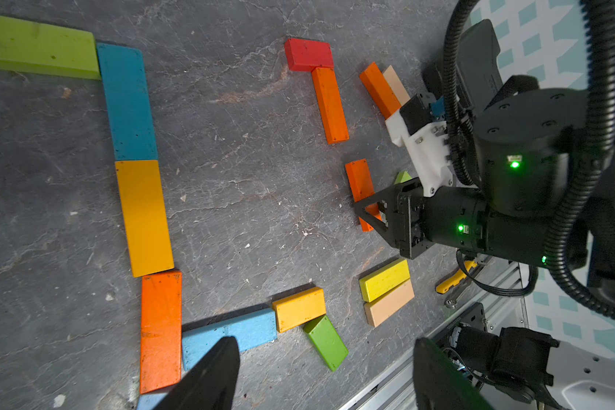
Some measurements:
Prompt: What's the move from fingertips to the red block near (x=308, y=54), per gripper axis?
Response: left 1.8cm; up 11.4cm; forward 29.2cm

Prompt: how far from the amber block near (x=298, y=309) are the gripper tips right now
Response: 18.8cm

Prompt: L/R offset to the dark green block near (x=326, y=342) from the tips?
Response: right 0.4cm

Prompt: How much does the wrist need to advance for the fingertips to be even with the light blue body block near (x=250, y=328)?
Response: 10.8cm

Prompt: Tell me the sideways distance I'd have to cover to line up with the light blue body block near (x=250, y=328).
Response: left 7.3cm

Prompt: How much reach is still needed along the approach axis to get level with the dark green block near (x=326, y=342)?
Response: 13.2cm

